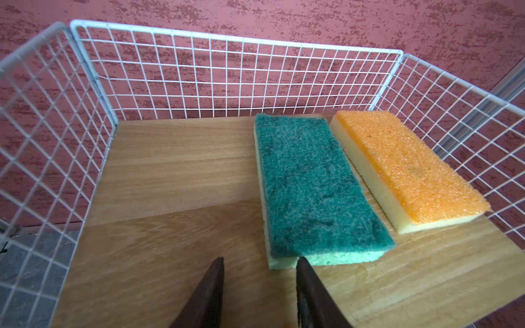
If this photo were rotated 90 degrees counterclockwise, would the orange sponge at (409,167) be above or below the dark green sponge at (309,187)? above
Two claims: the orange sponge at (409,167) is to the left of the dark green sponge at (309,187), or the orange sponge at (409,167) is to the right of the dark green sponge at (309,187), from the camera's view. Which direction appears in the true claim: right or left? right
